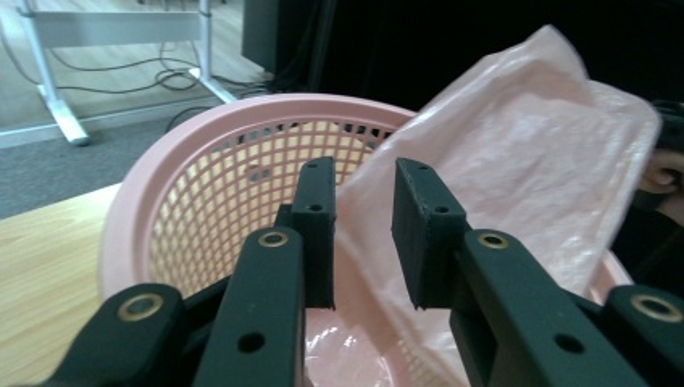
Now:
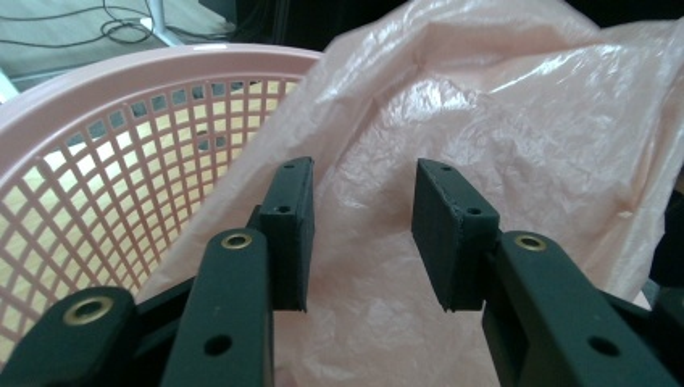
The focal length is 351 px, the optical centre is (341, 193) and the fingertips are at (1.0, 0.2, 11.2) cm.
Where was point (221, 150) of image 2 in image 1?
[266, 181]
